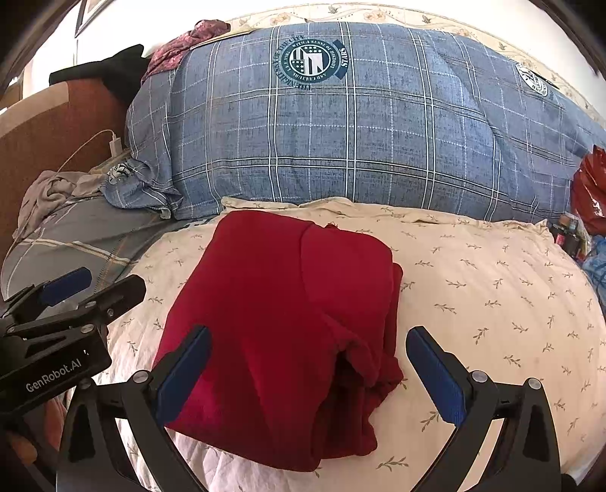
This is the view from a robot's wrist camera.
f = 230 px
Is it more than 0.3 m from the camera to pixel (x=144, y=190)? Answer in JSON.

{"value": true}

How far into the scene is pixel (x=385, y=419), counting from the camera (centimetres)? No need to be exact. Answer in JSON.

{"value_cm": 14}

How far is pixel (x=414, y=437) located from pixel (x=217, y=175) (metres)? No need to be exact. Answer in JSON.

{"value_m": 0.51}

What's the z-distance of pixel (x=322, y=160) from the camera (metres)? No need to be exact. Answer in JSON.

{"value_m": 0.40}

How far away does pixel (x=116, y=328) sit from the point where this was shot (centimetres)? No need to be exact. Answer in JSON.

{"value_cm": 22}

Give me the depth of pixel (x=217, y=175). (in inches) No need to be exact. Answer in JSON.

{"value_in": 17}

